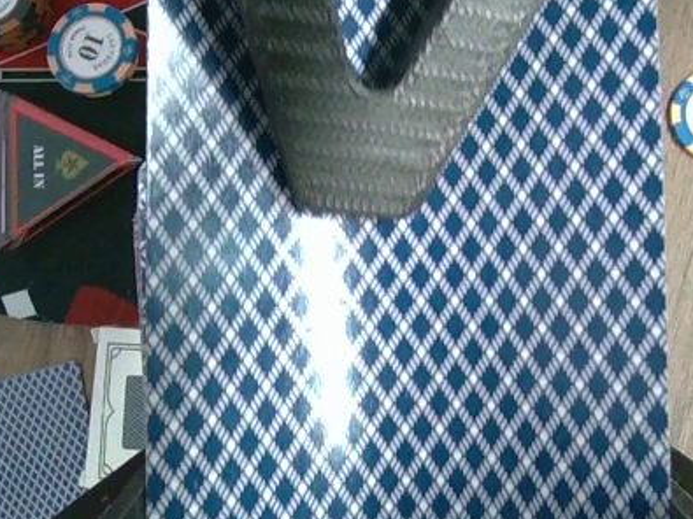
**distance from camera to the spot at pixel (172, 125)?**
approx. 0.073 meters

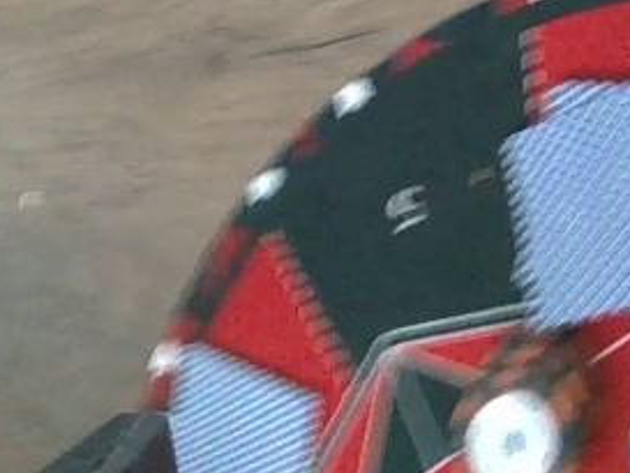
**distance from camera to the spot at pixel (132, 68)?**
approx. 0.476 meters

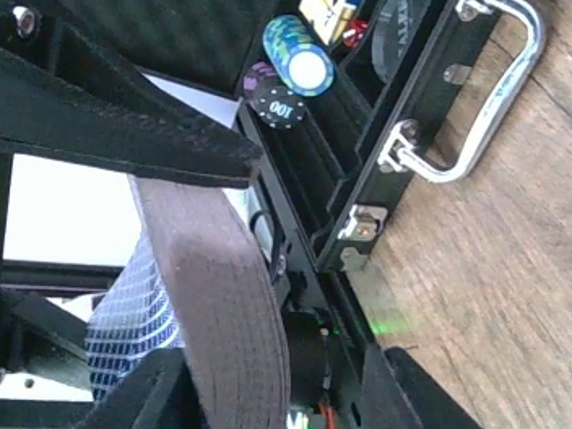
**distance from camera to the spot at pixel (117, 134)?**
approx. 0.114 meters

